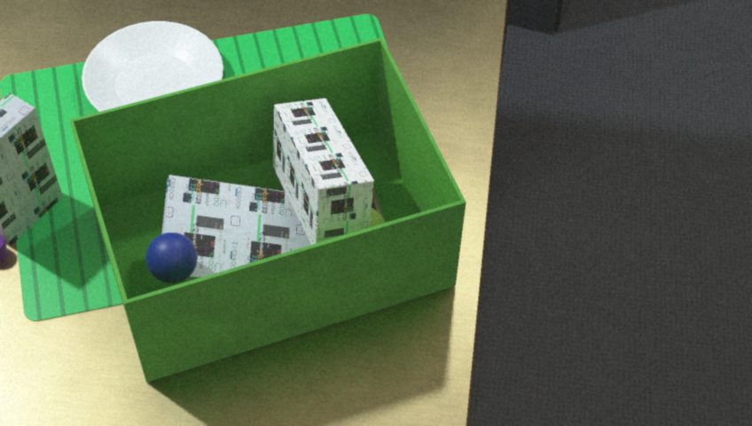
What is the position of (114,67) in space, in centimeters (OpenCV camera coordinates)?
(-35.1, -19.5, 169.3)

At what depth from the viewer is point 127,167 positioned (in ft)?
4.998

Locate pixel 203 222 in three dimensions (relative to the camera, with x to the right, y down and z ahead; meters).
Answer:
(-0.199, 0.011, 1.454)

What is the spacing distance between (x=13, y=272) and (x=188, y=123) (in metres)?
0.277

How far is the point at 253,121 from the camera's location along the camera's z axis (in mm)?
1540

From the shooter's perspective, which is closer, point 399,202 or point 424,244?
point 424,244

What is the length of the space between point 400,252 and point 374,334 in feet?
0.399

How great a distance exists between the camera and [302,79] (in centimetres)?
151.3

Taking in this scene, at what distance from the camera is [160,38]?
5.633 ft

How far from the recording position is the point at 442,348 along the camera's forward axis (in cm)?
146.0

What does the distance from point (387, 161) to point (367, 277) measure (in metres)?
0.239

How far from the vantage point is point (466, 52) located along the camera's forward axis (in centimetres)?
173.1

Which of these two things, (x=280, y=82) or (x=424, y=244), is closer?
(x=424, y=244)

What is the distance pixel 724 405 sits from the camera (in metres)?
2.275

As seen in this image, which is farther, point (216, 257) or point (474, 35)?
point (474, 35)

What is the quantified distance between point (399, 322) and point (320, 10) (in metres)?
0.519

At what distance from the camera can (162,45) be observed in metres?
1.716
